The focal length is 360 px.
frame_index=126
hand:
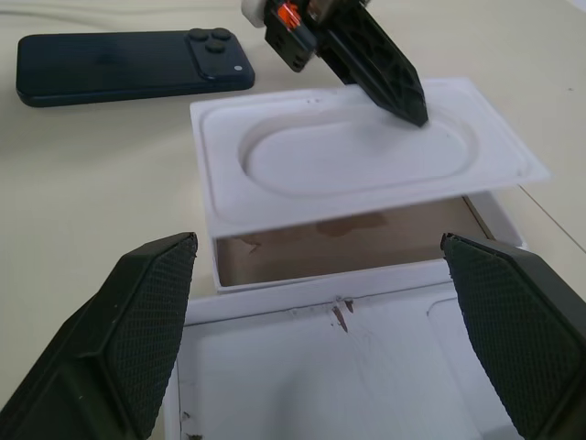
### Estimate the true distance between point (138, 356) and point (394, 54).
18.1 cm.

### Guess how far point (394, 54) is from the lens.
18.4 cm.

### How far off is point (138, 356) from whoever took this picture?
6.4 cm.

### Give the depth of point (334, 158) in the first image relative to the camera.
17.8 cm.

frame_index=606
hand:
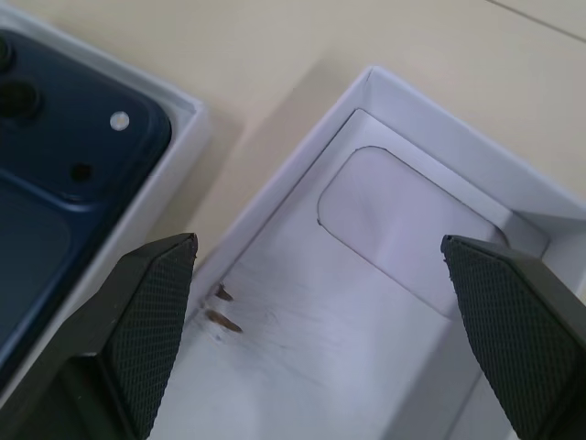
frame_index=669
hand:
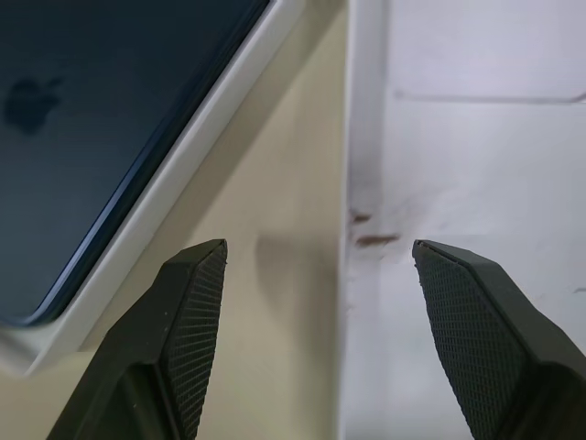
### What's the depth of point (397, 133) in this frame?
11.5 cm.

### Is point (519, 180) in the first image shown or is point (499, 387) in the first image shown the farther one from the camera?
Point (519, 180) in the first image shown.

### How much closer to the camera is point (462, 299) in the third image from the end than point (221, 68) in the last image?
2.5 cm.

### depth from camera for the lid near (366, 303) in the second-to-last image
14.4 cm.

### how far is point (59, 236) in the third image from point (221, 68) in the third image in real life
7.1 cm.

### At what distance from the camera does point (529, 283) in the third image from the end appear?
6.7 cm.

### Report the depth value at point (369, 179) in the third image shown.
11.5 cm.

